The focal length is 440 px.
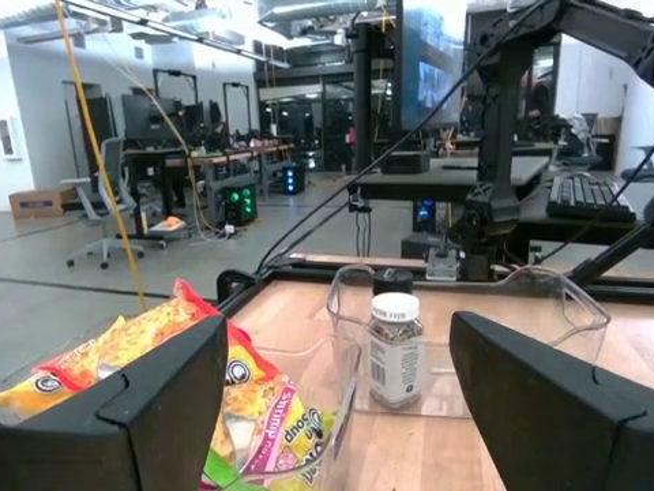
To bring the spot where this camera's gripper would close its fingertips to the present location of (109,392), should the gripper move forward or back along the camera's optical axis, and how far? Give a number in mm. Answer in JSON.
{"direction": "back", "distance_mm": 44}

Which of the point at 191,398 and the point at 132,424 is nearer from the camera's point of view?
the point at 132,424

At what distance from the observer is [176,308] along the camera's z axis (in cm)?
33.5

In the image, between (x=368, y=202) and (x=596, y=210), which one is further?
(x=368, y=202)

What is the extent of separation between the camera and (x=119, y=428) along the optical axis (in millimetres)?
55

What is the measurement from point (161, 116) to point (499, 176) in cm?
419.4

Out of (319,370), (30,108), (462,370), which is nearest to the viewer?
(462,370)

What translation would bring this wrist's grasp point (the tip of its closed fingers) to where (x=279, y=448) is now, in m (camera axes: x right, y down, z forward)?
(-0.032, 0.109, 0.168)

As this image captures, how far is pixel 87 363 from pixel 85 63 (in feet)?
19.859

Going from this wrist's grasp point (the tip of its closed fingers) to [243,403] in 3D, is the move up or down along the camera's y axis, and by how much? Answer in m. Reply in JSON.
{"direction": "down", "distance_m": 0.089}

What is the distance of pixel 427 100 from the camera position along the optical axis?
1210 millimetres

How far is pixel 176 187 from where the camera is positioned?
4.358 metres

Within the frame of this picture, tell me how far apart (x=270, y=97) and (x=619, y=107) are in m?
3.863

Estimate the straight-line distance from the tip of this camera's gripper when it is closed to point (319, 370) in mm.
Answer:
427

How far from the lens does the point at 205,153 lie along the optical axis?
4.407 m

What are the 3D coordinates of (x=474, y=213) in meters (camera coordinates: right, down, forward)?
(0.235, -0.051, 0.723)

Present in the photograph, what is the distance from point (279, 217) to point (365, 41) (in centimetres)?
385.7

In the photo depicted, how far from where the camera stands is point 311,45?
544.9 cm

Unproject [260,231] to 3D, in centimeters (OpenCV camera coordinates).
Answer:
(-65.6, -13.9, 432.3)

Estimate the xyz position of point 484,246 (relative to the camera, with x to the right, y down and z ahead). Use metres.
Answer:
(0.258, 0.001, 0.747)

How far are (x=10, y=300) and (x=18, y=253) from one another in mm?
1410

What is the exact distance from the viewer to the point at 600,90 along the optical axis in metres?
4.789

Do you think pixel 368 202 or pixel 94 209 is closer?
pixel 368 202

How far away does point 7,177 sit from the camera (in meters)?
5.236

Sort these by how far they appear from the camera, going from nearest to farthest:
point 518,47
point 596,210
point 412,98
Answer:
point 518,47, point 596,210, point 412,98

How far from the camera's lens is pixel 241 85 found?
545.5 centimetres

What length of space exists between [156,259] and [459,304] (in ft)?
10.814
